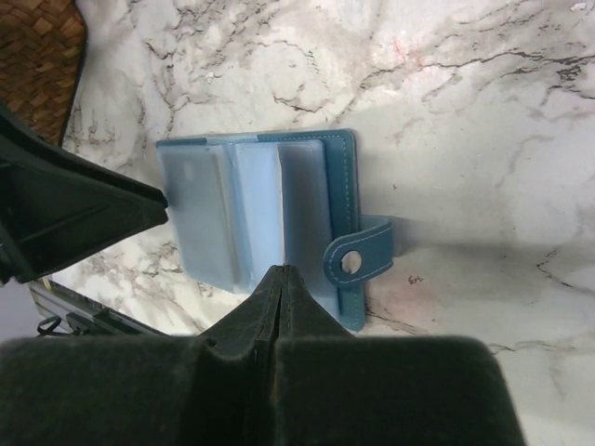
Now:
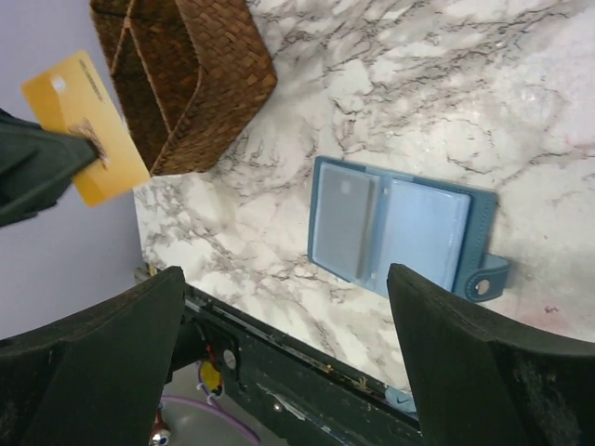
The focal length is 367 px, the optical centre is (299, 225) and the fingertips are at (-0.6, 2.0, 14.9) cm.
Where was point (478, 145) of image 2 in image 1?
[302, 73]
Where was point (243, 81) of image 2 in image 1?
[28, 29]
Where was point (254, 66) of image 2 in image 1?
[44, 8]
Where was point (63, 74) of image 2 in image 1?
out of view
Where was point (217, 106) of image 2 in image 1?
[4, 68]
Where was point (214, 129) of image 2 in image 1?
[23, 101]
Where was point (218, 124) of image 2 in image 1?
[26, 94]
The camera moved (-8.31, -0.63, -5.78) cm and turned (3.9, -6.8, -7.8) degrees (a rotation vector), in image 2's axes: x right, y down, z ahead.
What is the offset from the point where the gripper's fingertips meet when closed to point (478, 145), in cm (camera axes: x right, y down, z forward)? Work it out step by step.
Match in image 1: (302, 73)
Lens distortion: small
Corrected for the turn = (302, 73) rotated by (-3.9, 6.8, 7.8) degrees = (364, 105)
Parallax in x = 364 - 478 = -114 px
Pixels from centre = 364 - 299 = 65 px
Depth = (focal length · move right - pixels from centre · move ahead) / parallax = (367 · (-8.31) - 65 · (-5.78)) / (-114) = (-3049.77 - (-375.7)) / (-114) = -2674.07 / (-114) = 23.5 cm
Right of the camera = (x - centre x) · depth / focal length = (478 - 299) · 23.5 / 367 = 11.5 cm
Down from the camera = (y - centre y) · depth / focal length = (145 - 225) · 23.5 / 367 = -5.1 cm
Offset = (right, down, depth) - fingertips = (11.5, -5.1, 23.5) - (-0.6, 2.0, 14.9) = (12.1, -7.1, 8.6) cm
Would the fingertips close on that exact spot? no
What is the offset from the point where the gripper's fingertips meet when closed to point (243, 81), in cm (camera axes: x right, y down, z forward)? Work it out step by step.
Match in image 1: (28, 29)
Lens distortion: small
Corrected for the turn = (28, 29) rotated by (-3.9, 6.8, 7.8) degrees = (121, 44)
Parallax in x = 121 - 243 = -122 px
Pixels from centre = 121 - 299 = -178 px
Depth = (focal length · move right - pixels from centre · move ahead) / parallax = (367 · (-8.31) - (-178) · (-5.78)) / (-122) = (-3049.77 - 1028.84) / (-122) = -4078.61 / (-122) = 33.4 cm
Right of the camera = (x - centre x) · depth / focal length = (243 - 299) · 33.4 / 367 = -5.1 cm
Down from the camera = (y - centre y) · depth / focal length = (81 - 225) · 33.4 / 367 = -13.1 cm
Offset = (right, down, depth) - fingertips = (-5.1, -13.1, 33.4) - (-0.6, 2.0, 14.9) = (-4.5, -15.1, 18.5) cm
Would the fingertips close on that exact spot? no
